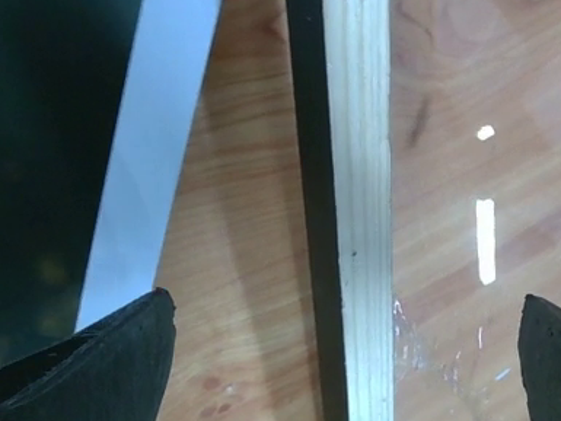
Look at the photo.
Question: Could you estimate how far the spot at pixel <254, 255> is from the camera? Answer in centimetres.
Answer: About 19.3 cm

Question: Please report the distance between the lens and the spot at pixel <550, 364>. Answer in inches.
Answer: About 4.7 in

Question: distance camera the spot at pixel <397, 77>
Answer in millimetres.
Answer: About 191 mm

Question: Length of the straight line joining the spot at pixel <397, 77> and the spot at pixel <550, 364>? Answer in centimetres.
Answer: About 10.2 cm

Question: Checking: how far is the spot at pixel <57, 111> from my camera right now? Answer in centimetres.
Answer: About 14.6 cm

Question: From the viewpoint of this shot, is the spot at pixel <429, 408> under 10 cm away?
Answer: No

